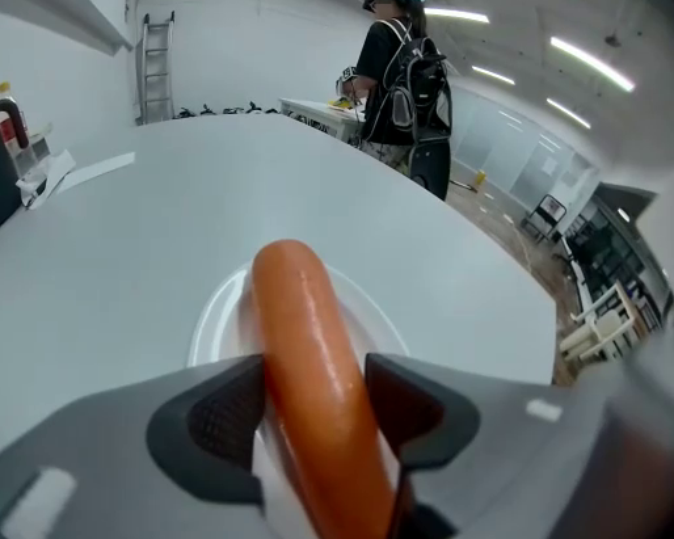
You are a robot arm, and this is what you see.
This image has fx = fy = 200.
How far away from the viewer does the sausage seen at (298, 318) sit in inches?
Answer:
4.1 inches
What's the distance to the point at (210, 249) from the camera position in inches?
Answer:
5.8 inches
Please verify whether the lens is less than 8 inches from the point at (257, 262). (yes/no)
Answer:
yes
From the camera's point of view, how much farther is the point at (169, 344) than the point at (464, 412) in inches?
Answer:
1.5 inches
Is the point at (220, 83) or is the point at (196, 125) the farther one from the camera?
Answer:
the point at (220, 83)
